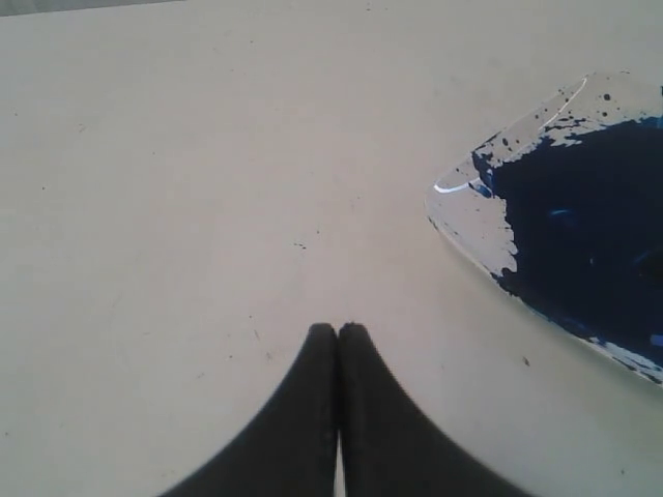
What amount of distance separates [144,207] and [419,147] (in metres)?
0.203

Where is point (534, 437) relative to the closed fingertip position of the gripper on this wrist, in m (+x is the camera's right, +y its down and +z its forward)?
(0.088, 0.061, 0.108)

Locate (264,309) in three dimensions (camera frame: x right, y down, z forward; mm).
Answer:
(-37, 46, 286)

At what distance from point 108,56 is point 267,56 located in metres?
0.175

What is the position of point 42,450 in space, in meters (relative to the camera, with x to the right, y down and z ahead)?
(-0.134, 0.105, 0.240)

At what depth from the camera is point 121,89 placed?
0.488m

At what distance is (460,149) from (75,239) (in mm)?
275

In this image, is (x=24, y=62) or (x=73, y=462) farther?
(x=24, y=62)

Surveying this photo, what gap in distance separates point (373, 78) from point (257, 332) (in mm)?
278

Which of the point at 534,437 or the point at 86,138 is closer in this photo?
the point at 534,437

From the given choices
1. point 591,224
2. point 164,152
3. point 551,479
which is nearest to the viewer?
point 551,479

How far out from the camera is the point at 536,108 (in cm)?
37.1

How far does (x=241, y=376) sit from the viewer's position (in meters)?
0.259

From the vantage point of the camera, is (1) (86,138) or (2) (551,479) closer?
(2) (551,479)

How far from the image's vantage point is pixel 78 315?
0.968 ft

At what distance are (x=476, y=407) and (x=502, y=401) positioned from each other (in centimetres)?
1.3

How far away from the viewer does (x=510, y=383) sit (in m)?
0.245

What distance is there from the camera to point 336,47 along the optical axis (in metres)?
0.512

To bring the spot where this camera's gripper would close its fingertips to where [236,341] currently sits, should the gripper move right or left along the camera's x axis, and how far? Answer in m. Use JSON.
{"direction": "left", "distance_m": 0.052}

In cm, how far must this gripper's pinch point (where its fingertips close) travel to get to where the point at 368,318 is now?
15.9

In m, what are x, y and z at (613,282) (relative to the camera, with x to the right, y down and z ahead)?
(0.149, 0.029, 0.272)

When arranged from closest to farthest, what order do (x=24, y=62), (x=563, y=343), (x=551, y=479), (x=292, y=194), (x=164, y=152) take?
(x=551, y=479) → (x=563, y=343) → (x=292, y=194) → (x=164, y=152) → (x=24, y=62)

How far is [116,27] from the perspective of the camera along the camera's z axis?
59.3 centimetres

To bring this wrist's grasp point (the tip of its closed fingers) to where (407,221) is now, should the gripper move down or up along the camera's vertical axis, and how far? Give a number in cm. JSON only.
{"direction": "up", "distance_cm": 3.5}

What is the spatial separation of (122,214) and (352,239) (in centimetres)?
16.2

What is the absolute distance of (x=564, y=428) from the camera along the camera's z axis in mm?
229

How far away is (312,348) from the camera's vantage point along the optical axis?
0.102 metres
